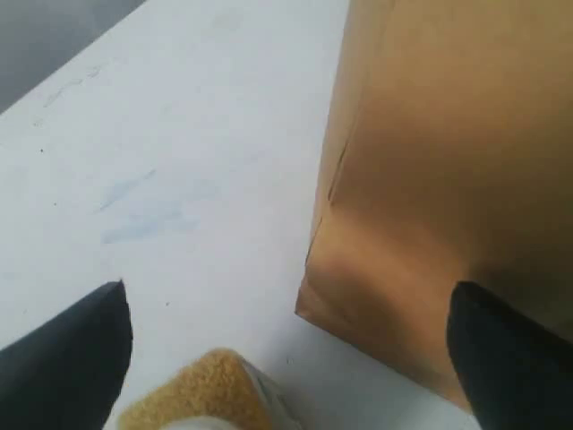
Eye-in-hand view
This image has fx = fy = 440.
Along the camera's viewing axis, pixel <467, 334> is 4 in out.
A straight line from the bottle at <206, 394> to pixel <263, 138> would be 10 in long.
The camera sees the bottle at <206, 394> at a depth of 6 in.
Pixel <401, 288> appears at a camera distance of 7 in.
The range from the camera to pixel <47, 356> is 3 in.
Of pixel <195, 121> and pixel <82, 387>, the one nearer the lens is pixel <82, 387>.
